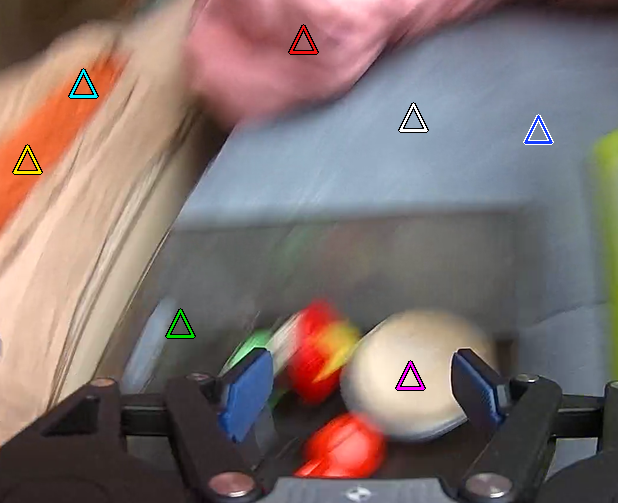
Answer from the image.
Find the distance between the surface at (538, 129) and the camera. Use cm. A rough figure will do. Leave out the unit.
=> 41
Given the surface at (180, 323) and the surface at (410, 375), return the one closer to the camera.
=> surface at (410, 375)
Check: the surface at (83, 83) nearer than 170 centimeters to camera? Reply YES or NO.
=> YES
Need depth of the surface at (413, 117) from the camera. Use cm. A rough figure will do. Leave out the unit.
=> 52
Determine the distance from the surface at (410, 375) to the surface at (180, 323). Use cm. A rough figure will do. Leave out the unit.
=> 29
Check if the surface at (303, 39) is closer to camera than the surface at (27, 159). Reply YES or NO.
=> YES
